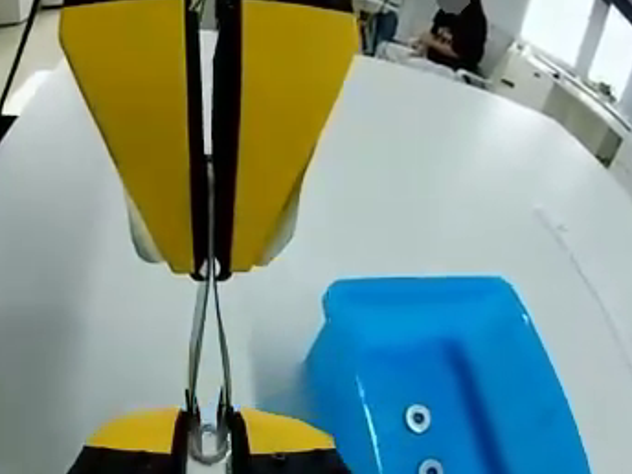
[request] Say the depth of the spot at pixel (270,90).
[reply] 5.9 cm
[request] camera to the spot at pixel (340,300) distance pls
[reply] 16.2 cm
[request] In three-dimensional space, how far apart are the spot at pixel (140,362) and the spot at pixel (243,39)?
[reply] 15.8 cm
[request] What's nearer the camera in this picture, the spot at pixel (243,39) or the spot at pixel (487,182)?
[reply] the spot at pixel (243,39)
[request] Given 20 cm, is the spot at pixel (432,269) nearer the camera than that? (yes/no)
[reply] no
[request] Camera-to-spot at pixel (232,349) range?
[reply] 18.5 cm
